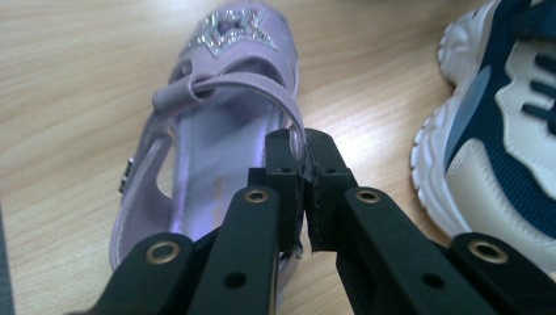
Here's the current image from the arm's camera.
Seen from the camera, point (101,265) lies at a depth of 129 millimetres.
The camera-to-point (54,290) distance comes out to 122 millimetres.
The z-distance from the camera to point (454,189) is 149 millimetres.
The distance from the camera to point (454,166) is 152 millimetres.
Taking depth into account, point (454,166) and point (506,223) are 36 millimetres apart.
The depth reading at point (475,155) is 147 millimetres.
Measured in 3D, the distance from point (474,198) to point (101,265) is 180 millimetres.
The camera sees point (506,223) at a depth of 128 millimetres.
